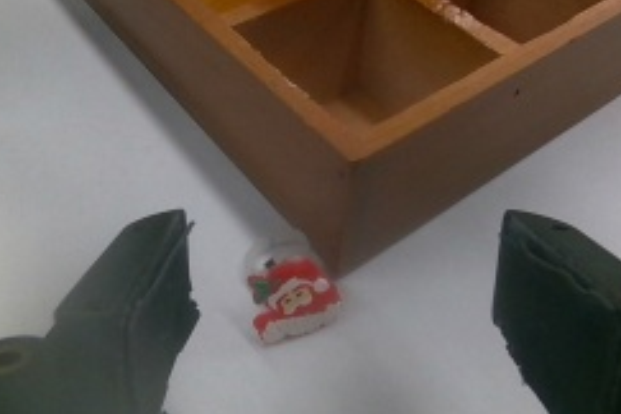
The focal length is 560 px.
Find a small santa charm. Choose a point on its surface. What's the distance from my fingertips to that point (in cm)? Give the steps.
Where the fingertips would meet: pixel (339, 246), depth ≈ 11.2 cm
Small santa charm: pixel (295, 292), depth ≈ 14.5 cm
Ahead = object depth − fingertip depth = 14.5 − 11.2 = 3.3 cm
Right of the fingertips ≈ -0.9 cm
Down from the fingertips ≈ 1.4 cm
Straight-line distance = √(ahead² + right² + down²) = √(3.3² + (-0.9)² + 1.4²) = 3.7 cm
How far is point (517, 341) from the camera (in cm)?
9.1
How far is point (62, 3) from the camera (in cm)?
26.3
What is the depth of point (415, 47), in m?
0.18
